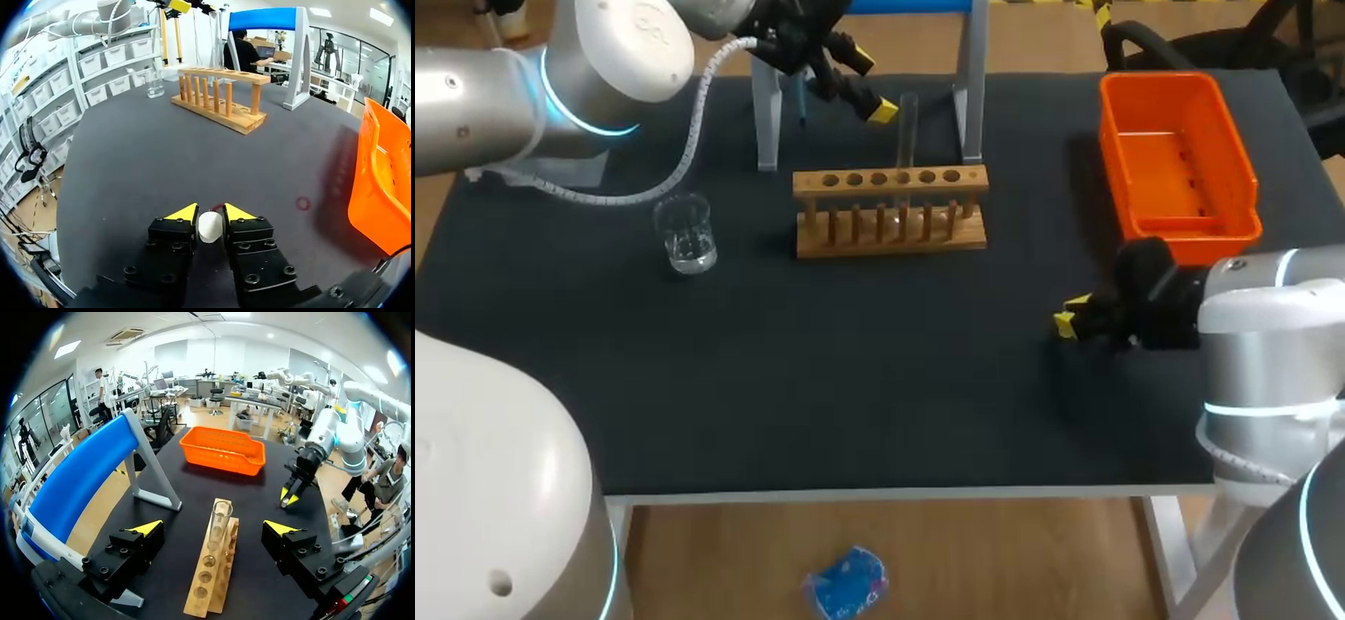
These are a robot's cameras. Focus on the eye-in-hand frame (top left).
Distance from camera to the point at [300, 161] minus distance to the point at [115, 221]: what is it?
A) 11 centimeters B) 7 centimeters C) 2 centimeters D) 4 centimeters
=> D)
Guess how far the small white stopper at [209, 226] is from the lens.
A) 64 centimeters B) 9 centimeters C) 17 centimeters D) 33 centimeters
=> B)
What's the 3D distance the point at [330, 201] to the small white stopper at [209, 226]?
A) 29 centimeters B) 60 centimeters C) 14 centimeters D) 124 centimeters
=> C)
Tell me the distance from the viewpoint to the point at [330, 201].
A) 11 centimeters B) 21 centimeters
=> A)
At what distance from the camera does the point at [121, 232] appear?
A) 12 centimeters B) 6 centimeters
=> A)
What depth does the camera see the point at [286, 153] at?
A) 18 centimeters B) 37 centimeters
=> A)
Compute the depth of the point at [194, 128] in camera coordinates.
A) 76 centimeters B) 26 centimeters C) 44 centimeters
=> B)
